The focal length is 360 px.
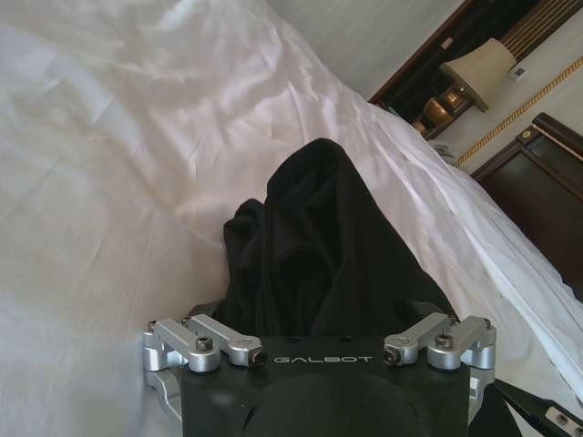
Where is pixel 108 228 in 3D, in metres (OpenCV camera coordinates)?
(-0.092, 0.002, 0.179)

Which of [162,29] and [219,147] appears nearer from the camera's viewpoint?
[219,147]

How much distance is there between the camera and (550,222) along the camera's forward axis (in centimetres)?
181.2

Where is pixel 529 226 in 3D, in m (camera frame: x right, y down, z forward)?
(1.247, 0.011, 1.883)

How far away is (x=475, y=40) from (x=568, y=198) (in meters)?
2.118

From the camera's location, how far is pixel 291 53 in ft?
3.193

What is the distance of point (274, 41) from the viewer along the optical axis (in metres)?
0.807

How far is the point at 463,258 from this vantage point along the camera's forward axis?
0.726m

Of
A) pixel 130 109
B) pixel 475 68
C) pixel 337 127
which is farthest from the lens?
pixel 475 68

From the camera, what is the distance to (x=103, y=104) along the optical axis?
9.63 inches

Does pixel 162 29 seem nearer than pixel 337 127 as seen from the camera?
Yes

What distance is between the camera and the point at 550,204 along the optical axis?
6.053 feet

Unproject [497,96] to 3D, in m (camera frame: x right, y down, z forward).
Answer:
(1.390, -0.863, 2.424)

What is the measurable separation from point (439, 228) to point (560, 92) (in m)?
1.981

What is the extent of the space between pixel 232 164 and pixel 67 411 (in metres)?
0.229

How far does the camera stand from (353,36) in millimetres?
3289

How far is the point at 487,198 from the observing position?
1853mm

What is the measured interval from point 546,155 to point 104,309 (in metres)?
2.363

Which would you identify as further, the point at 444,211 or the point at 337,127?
the point at 444,211

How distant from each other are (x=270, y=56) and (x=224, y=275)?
0.559 metres

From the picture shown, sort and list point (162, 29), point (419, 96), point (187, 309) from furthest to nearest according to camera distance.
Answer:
point (419, 96)
point (162, 29)
point (187, 309)

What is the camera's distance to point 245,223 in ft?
0.783
